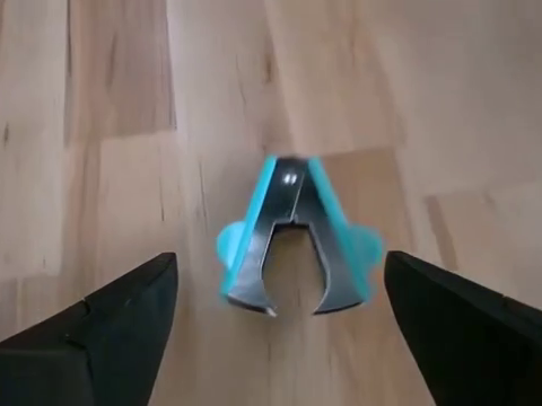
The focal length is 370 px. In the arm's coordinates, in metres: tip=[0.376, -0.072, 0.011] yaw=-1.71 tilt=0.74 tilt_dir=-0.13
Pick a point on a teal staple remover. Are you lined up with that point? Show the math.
Teal staple remover: pixel (309, 210)
Going straight down, the gripper lands at: (283, 277)
Gap right in the image ≈ 0.008 m
Gap up in the image ≈ 0.018 m
Image right, in the arm's axes = (cos(yaw), sin(yaw)) = (cos(-1.71), sin(-1.71)) = (-0.139, -0.990)
Image up, in the arm's axes = (-sin(yaw), cos(yaw)) = (0.990, -0.139)
Move = gap right * image right + gap up * image up = 0.008 * (-0.139, -0.990) + 0.018 * (0.990, -0.139) = (0.017, -0.010) m
Target = tip + move = (0.376, -0.072) + (0.017, -0.010) = (0.393, -0.082) m
Length of the move = sqrt(0.017^2 + (-0.010)^2) = 0.01972 m
Lined up (within 0.02 m)? 0.01972 < 0.02, so yes
